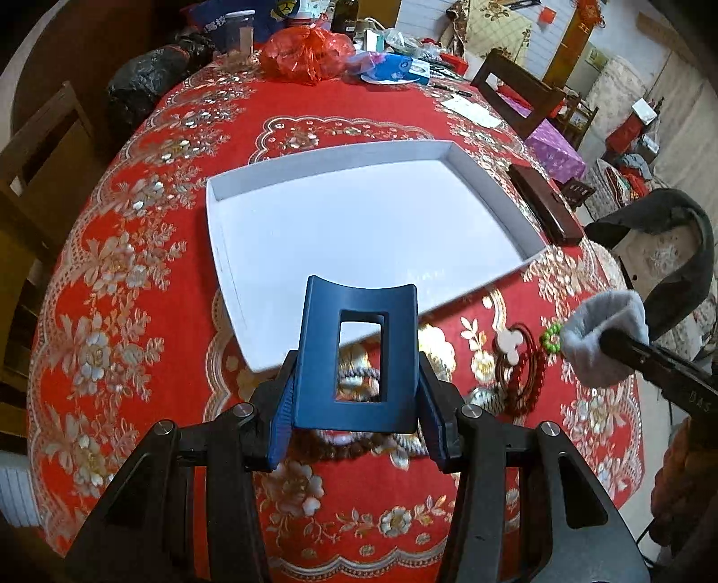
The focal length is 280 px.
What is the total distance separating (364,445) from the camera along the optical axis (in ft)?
0.61

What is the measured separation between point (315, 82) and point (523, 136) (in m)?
0.56

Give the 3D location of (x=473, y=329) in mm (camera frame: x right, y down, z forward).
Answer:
(112, 34, 244)

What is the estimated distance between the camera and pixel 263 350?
0.676ft

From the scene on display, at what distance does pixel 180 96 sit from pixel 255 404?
68.2 centimetres

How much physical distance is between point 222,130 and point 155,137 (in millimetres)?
139

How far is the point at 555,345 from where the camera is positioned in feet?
0.81

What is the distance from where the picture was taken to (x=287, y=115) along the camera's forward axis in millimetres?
376

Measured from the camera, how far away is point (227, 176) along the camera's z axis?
0.25m

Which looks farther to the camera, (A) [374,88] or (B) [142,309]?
(A) [374,88]

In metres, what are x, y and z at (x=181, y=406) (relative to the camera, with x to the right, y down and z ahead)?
(-0.137, 0.088, 0.174)

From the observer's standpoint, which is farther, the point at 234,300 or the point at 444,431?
the point at 234,300

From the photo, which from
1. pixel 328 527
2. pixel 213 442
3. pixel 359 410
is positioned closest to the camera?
pixel 213 442

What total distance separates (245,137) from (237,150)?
3.6 centimetres

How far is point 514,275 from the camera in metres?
0.29

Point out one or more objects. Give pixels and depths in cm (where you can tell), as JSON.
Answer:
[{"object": "brown bead bracelet", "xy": [340, 448]}, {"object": "green bracelet", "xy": [547, 339]}, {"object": "dark blue stand", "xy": [356, 354], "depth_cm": 21.8}, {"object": "empty white tray", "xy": [359, 215], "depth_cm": 28.2}, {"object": "red bead string", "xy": [525, 376]}]

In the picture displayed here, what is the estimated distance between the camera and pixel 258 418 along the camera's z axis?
2.93 inches

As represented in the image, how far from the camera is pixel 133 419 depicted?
0.16m
